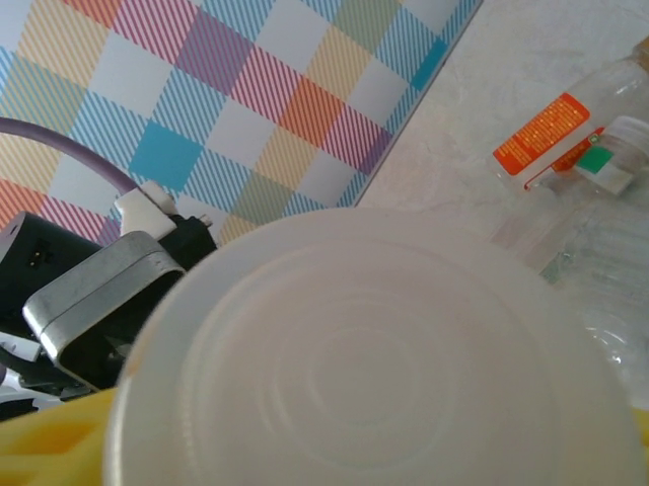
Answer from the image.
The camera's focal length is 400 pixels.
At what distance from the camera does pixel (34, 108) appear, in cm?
54.1 cm

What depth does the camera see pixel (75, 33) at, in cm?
52.0 cm

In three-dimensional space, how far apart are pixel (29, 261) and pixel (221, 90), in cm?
49.4 cm

